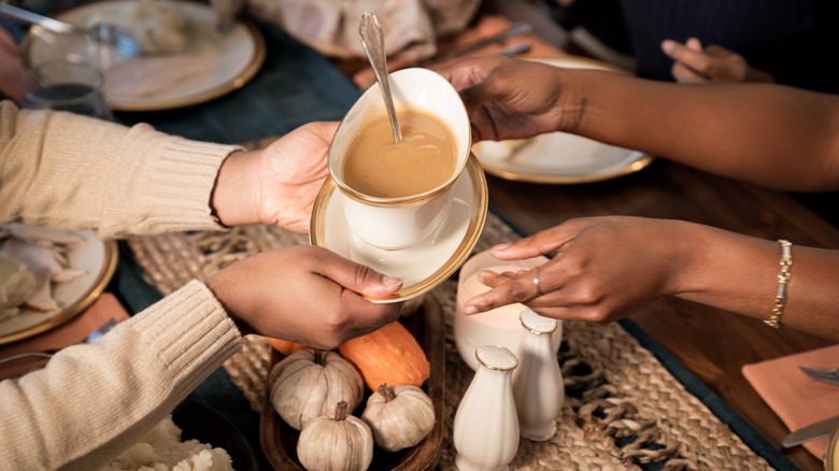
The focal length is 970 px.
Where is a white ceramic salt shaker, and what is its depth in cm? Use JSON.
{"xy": [538, 379], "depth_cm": 76.6}
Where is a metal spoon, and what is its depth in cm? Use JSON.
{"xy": [379, 65], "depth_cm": 78.4}
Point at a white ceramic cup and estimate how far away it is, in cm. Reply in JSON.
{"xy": [410, 208], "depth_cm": 72.0}
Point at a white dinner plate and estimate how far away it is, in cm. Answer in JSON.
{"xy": [560, 150], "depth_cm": 109.9}
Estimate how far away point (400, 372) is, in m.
0.784
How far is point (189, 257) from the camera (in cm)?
97.9
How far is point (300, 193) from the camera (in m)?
0.949
